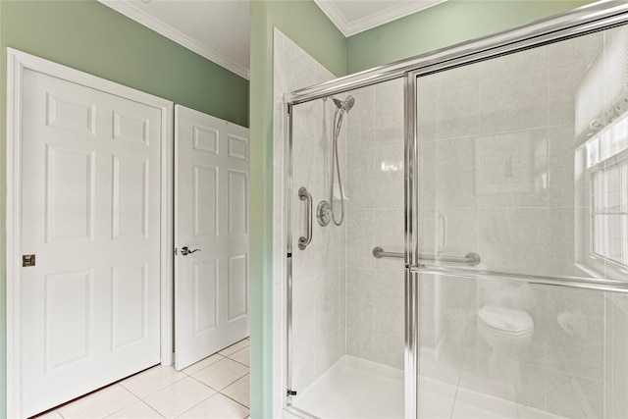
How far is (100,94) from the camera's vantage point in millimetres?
1968

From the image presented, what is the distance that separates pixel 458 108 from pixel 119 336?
8.36 feet

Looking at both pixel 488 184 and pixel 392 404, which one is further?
pixel 392 404

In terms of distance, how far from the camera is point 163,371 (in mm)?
2242

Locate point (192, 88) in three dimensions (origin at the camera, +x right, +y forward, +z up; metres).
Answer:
(-1.03, 2.52, 1.02)

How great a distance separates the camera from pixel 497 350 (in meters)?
1.46

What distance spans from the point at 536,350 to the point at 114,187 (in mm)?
2617

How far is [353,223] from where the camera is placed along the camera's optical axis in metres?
2.09

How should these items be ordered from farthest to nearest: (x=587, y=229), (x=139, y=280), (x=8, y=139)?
(x=139, y=280) > (x=8, y=139) > (x=587, y=229)

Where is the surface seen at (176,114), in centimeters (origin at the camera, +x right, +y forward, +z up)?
(-107, 232, 74)

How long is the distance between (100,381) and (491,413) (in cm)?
235

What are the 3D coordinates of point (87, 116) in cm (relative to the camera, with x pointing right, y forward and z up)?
(-145, 192, 60)

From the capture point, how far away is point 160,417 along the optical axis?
174 cm

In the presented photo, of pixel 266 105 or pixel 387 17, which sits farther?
pixel 387 17

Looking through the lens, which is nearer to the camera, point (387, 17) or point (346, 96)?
point (346, 96)

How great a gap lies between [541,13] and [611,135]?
1.09 meters

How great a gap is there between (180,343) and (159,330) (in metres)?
0.20

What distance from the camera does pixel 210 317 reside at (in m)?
2.52

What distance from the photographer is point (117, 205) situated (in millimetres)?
2061

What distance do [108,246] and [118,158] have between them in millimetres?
609

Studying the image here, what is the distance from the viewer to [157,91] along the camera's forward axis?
7.45ft

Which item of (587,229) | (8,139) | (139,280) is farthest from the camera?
(139,280)

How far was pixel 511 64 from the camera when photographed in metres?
1.26
